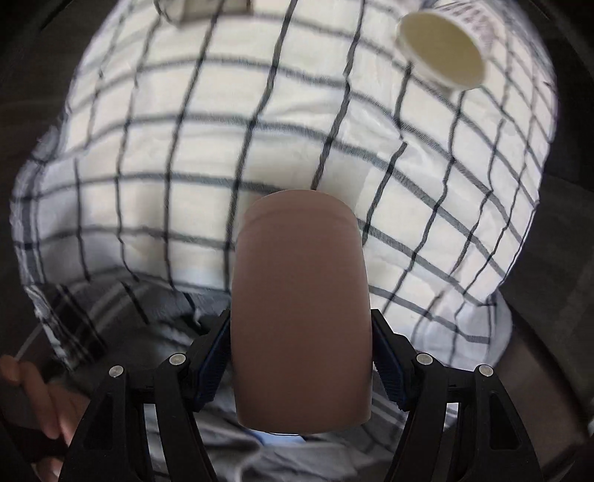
Query: For a 4 cm opening, is the brown cup narrow enough? Return a boolean.
Result: false
Query: Which is farther away in this picture, the black-and-white checked cloth or the brown cup?
Result: The black-and-white checked cloth is further away.
Query: In the actual world, the brown cup located at x=300, y=301 is how far from the black-and-white checked cloth located at x=180, y=126 in cm?
Result: Somewhere around 16.3 cm.
